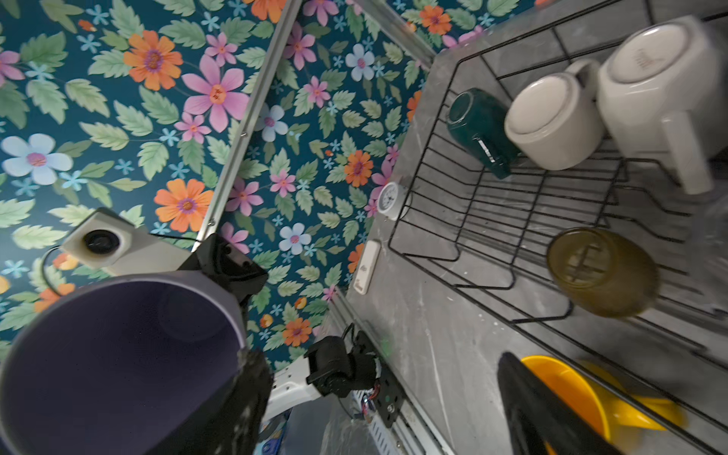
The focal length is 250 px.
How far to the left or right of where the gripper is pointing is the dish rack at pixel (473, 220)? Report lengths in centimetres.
right by 17 centimetres

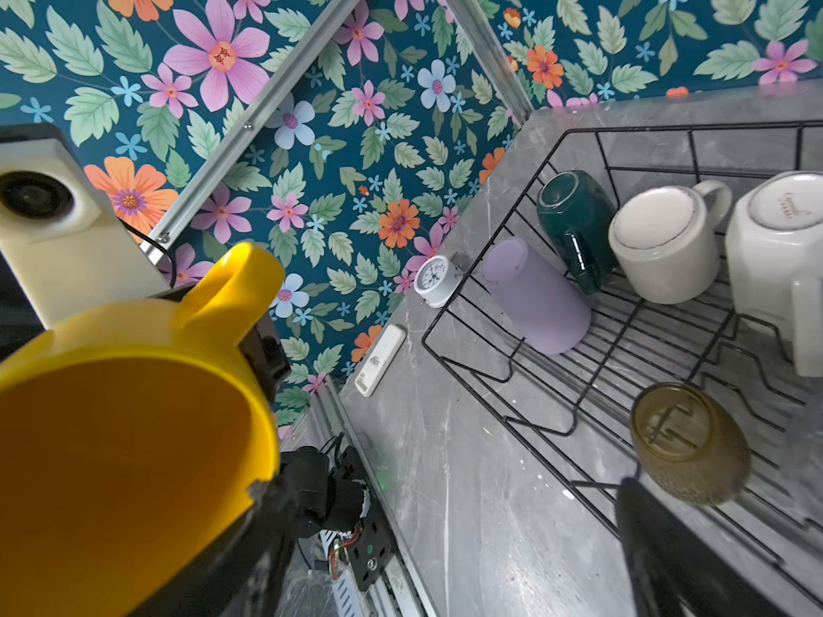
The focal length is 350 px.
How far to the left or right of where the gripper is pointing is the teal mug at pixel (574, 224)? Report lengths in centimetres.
right by 14 centimetres

